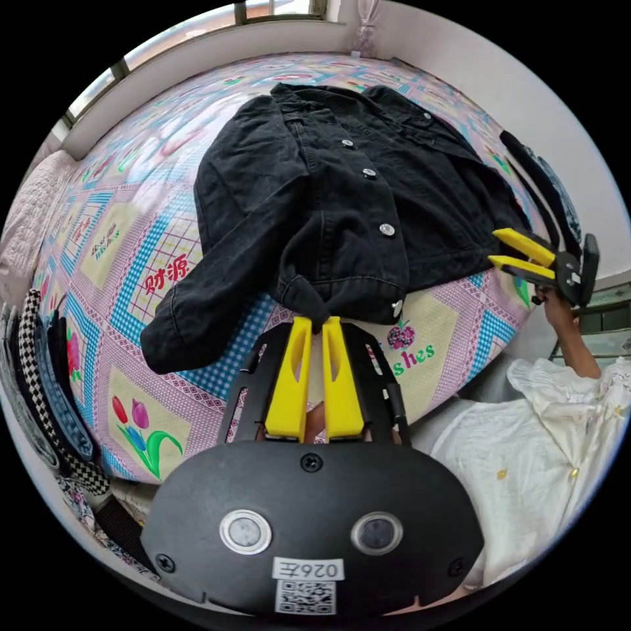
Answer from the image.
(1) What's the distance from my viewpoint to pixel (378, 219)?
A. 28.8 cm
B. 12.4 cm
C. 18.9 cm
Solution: C. 18.9 cm
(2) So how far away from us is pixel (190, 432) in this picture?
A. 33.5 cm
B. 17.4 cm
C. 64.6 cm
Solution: B. 17.4 cm
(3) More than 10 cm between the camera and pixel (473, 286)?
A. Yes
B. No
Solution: A. Yes
